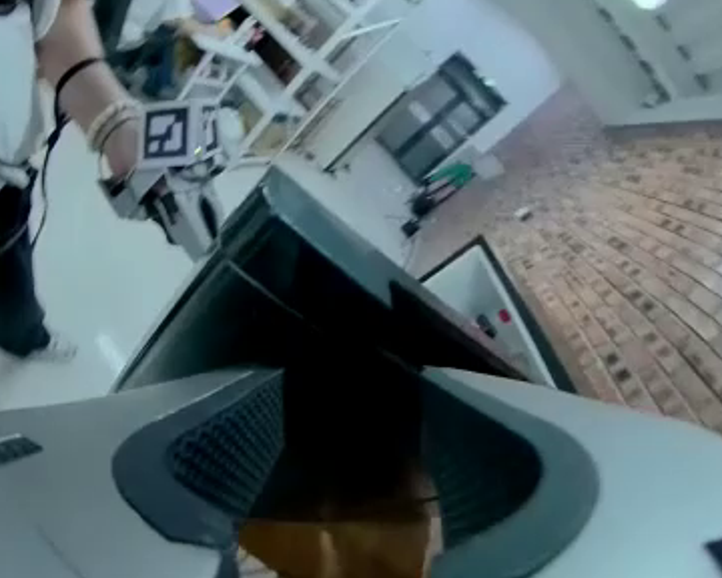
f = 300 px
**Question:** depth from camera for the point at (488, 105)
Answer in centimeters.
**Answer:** around 454.5cm

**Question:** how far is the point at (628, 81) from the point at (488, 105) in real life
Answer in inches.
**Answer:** around 140.8in

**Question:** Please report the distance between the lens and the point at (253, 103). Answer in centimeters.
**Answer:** around 184.7cm

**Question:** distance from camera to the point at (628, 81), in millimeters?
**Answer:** around 1465mm

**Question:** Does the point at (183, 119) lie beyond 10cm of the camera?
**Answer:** yes

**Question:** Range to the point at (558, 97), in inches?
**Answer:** around 151.3in

